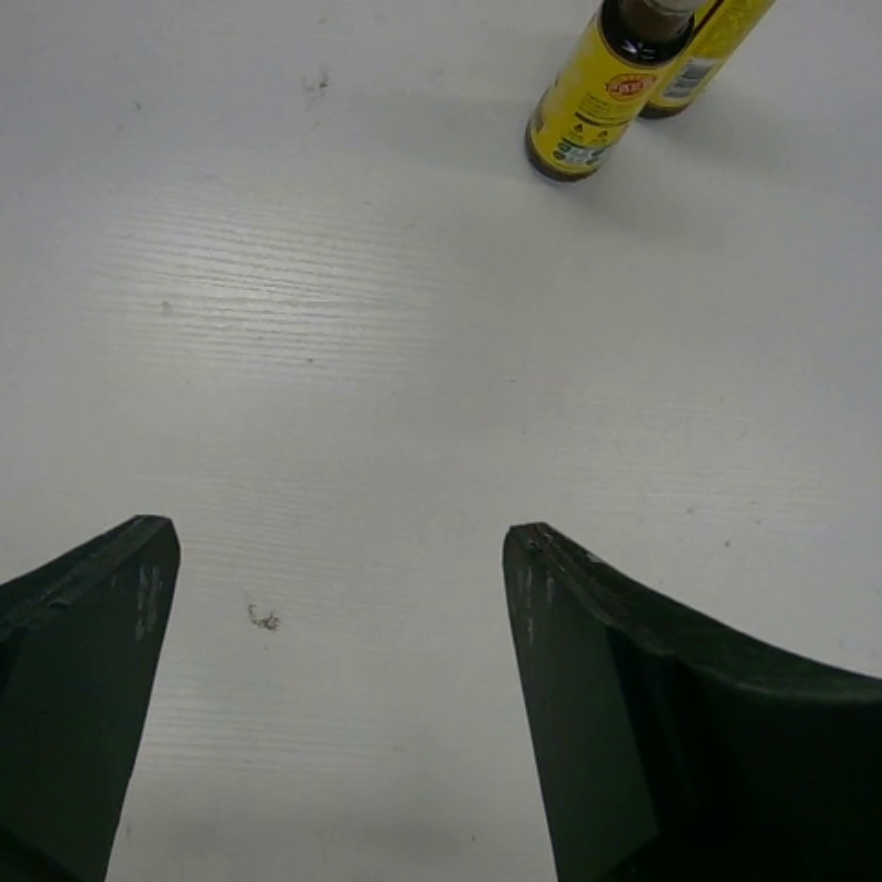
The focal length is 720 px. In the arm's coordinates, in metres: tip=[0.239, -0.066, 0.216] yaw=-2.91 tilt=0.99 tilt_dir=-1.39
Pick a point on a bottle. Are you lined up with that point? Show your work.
Bottle: at (634, 37)
Going straight down, the gripper lands at: (319, 531)
Error right in the picture ~ 0.113 m
Error up in the picture ~ 0.184 m
Picture right, in the arm's axes = (cos(yaw), sin(yaw)) = (cos(-2.91), sin(-2.91)) = (-0.973, -0.230)
Picture up, in the arm's axes = (-sin(yaw), cos(yaw)) = (0.230, -0.973)
Move = error right * picture right + error up * picture up = 0.113 * (-0.973, -0.230) + 0.184 * (0.230, -0.973) = (-0.068, -0.205) m
Goal = tip + move = (0.239, -0.066) + (-0.068, -0.205) = (0.171, -0.271) m
Length of the move = sqrt((-0.068)**2 + (-0.205)**2) = 0.216 m
Lined up (within 0.02 m)? 0.216 >= 0.02, so no
